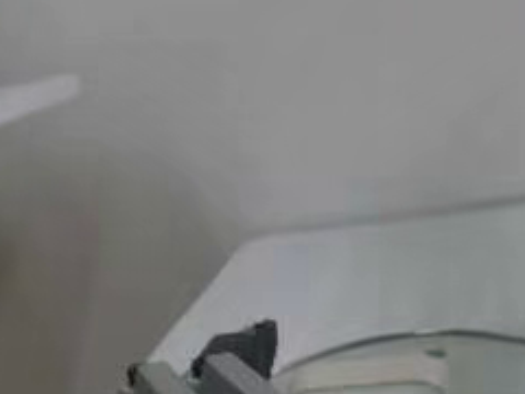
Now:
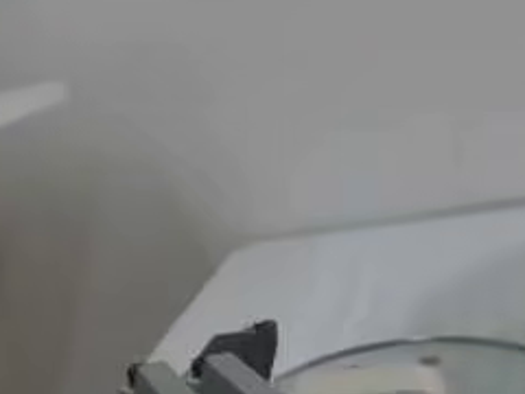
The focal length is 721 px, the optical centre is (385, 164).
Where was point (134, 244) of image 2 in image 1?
[145, 236]
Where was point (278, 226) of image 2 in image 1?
[288, 220]
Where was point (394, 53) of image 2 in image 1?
[404, 50]
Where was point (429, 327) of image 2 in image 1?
[436, 320]
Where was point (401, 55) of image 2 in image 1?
[410, 52]
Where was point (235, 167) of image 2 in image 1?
[245, 161]
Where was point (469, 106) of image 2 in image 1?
[477, 103]
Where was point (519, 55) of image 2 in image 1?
out of view
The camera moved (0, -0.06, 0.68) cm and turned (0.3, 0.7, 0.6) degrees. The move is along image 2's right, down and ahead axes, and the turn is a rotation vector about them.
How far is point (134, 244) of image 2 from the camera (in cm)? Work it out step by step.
Match in image 1: (145, 236)
Lens distortion: small
With the camera's turn undone = (145, 236) rotated by (-0.3, -0.7, -0.6) degrees = (136, 243)
Parallax in x = 136 − 134 = 2 px, too small to triangulate
Depth by eye ≈ 78.3 cm
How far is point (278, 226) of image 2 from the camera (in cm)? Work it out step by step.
Match in image 1: (288, 220)
Lens distortion: small
With the camera's turn undone = (288, 220) rotated by (-0.3, -0.7, -0.6) degrees = (280, 225)
Parallax in x = 280 − 278 = 2 px, too small to triangulate
Depth by eye ≈ 75.6 cm
